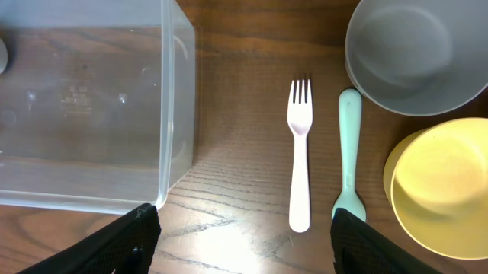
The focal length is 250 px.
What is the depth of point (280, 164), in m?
0.267
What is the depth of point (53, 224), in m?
0.310
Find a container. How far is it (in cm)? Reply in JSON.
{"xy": [97, 77], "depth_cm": 28.6}
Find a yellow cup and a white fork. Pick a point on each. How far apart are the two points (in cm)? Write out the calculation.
Yellow cup: pixel (436, 167), depth ≈ 24.6 cm
White fork: pixel (300, 116), depth ≈ 25.7 cm
Difference across the image ≈ 14.4 cm
Depth difference = 25.7 - 24.6 = 1.1 cm
Total distance = √(difference across the image² + depth difference²) = √(14.4² + 1.1²) = 14.4 cm
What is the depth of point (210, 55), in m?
0.268
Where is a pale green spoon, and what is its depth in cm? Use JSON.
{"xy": [348, 202], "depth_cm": 25.8}
